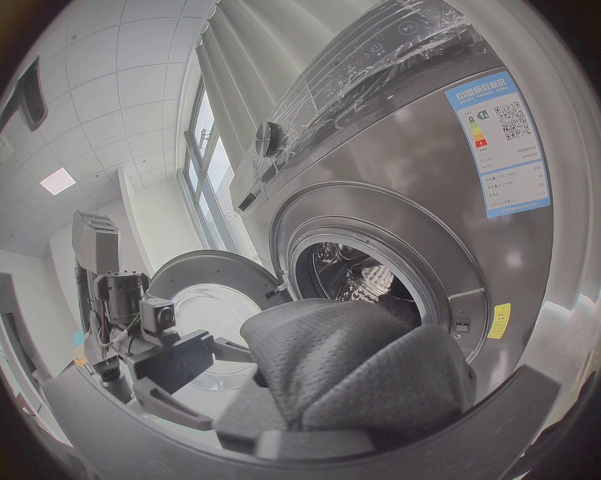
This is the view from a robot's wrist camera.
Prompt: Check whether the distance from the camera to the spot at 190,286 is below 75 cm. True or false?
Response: True

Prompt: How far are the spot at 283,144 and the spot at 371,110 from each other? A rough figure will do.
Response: 13 cm

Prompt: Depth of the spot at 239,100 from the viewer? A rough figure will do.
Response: 78 cm

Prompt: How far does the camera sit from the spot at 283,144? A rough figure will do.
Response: 21 cm

